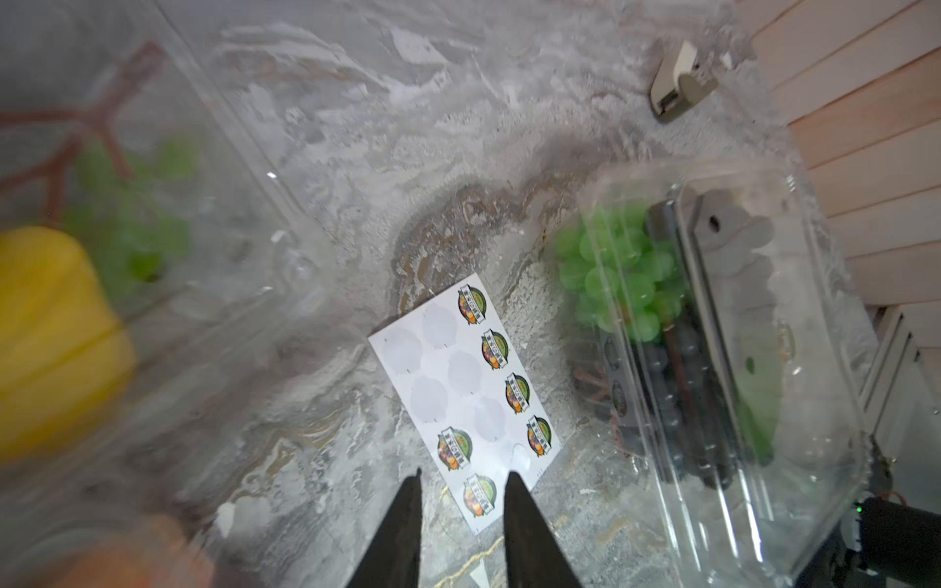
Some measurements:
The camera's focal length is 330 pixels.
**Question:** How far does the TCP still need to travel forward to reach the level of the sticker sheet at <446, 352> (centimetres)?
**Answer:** Around 9.0cm to go.

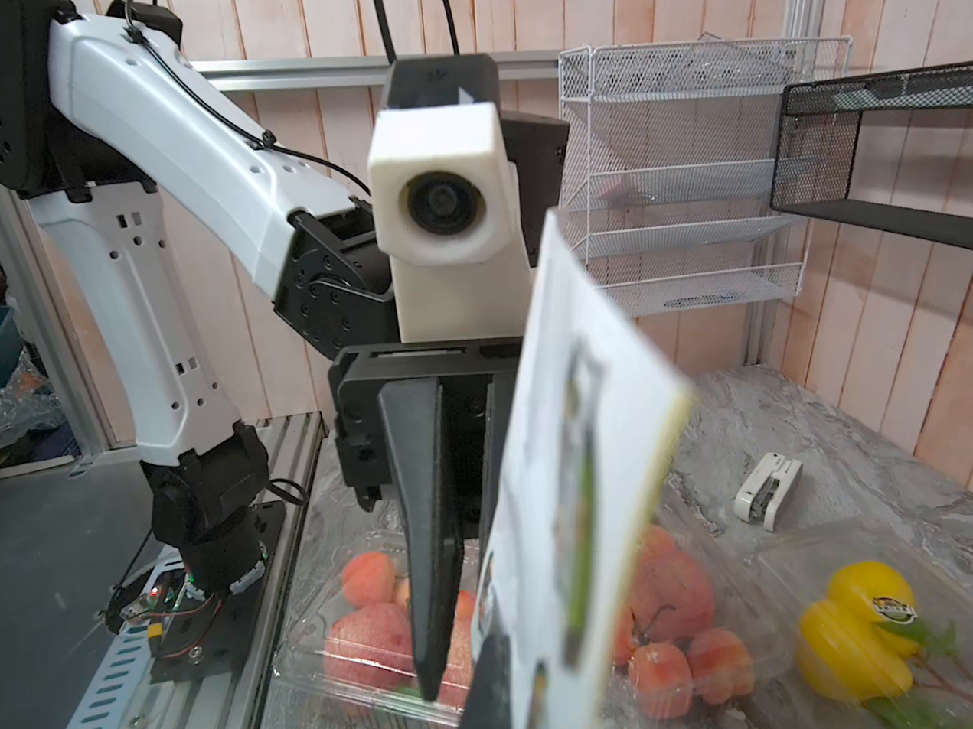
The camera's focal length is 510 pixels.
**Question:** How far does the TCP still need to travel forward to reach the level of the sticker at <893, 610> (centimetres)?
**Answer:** Around 18.4cm to go.

